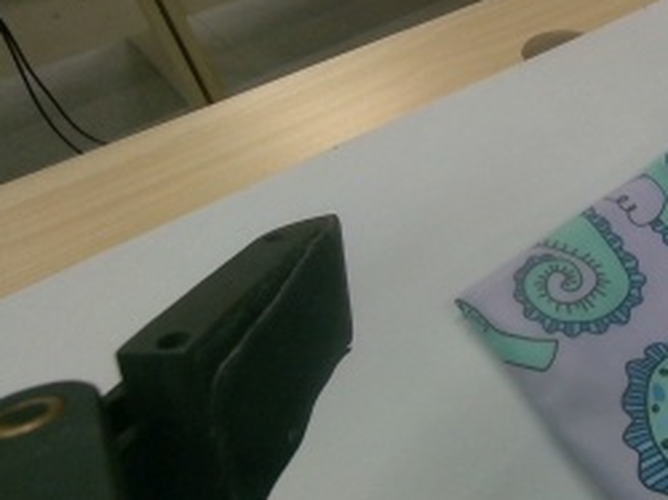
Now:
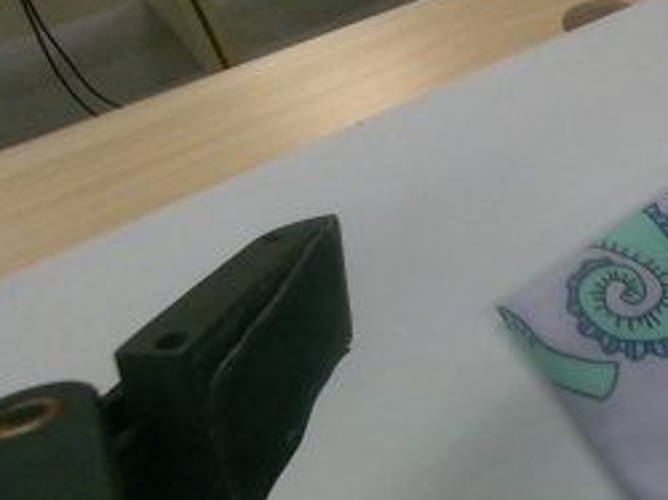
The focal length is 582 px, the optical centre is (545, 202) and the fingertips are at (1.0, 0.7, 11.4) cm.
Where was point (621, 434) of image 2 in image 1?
[559, 398]
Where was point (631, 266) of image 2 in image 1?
[571, 260]
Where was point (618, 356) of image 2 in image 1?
[558, 335]
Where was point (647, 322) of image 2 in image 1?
[583, 305]
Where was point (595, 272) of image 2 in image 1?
[538, 266]
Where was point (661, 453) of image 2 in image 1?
[593, 411]
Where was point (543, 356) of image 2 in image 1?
[494, 339]
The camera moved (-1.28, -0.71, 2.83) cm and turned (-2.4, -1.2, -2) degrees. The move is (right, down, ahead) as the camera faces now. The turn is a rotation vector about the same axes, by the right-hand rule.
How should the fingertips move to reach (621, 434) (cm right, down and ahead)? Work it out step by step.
Same point in image 1: (559, 398)
Lens distortion: small
With the camera's turn undone = (559, 398) rotated by (2.4, 1.2, 2) degrees = (565, 372)
Disparity in y = 372 - 434 = -62 px
Pixels from centre = 372 - 202 = 170 px
Depth = (focal length · move down - pixels from centre · move ahead) / disparity = (582 · (-0.71) - 170 · 2.83) / (-62) = (-413.22 - 481.1) / (-62) = -894.32 / (-62) = 14.4 cm
Right of the camera = (x - centre x) · depth / focal length = (621 - 545) · 14.4 / 582 = 1.9 cm
Down from the camera = (y - centre y) · depth / focal length = (434 - 202) · 14.4 / 582 = 5.7 cm
Offset = (right, down, depth) - fingertips = (1.9, 5.7, 14.4) - (1.0, 0.7, 11.4) = (0.9, 5.0, 3.0) cm
Between the fingers? no
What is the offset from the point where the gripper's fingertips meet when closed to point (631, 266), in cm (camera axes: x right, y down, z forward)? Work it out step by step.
Same point in image 1: (571, 260)
Lens distortion: small
With the camera's turn undone = (571, 260) rotated by (2.4, 1.2, 2) degrees = (582, 237)
Disparity in x = 582 - 631 = -49 px
Pixels from centre = 582 - 545 = 37 px
Depth = (focal length · move right - pixels from centre · move ahead) / disparity = (582 · (-1.28) - 37 · 2.83) / (-49) = (-744.96 - 104.71) / (-49) = -849.67 / (-49) = 17.3 cm
Right of the camera = (x - centre x) · depth / focal length = (631 - 545) · 17.3 / 582 = 2.6 cm
Down from the camera = (y - centre y) · depth / focal length = (266 - 202) · 17.3 / 582 = 1.9 cm
Offset = (right, down, depth) - fingertips = (2.6, 1.9, 17.3) - (1.0, 0.7, 11.4) = (1.6, 1.2, 5.9) cm
Between the fingers? no
